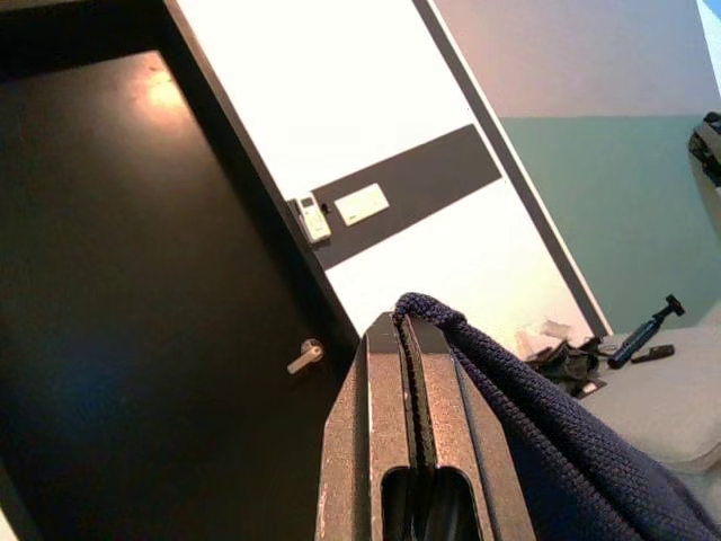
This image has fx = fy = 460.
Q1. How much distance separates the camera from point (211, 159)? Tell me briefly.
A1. The distance between the lens and point (211, 159) is 1.220 m.

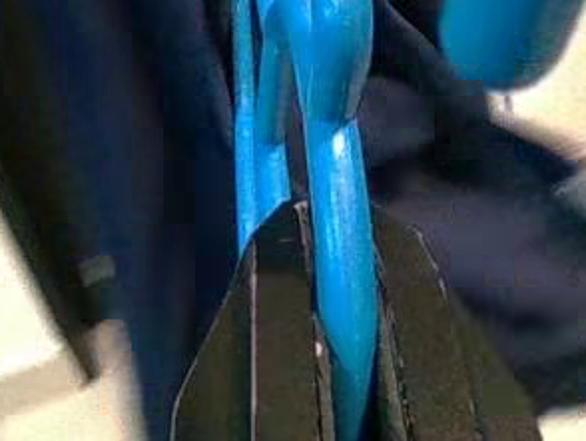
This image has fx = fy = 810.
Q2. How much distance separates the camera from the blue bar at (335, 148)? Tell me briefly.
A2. The distance between the lens and the blue bar at (335, 148) is 0.084 m.

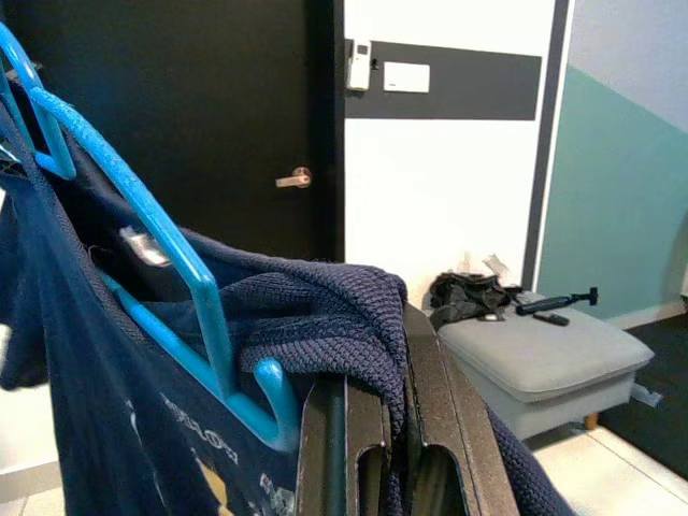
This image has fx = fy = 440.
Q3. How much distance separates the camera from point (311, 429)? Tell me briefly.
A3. The distance between the lens and point (311, 429) is 0.070 m.

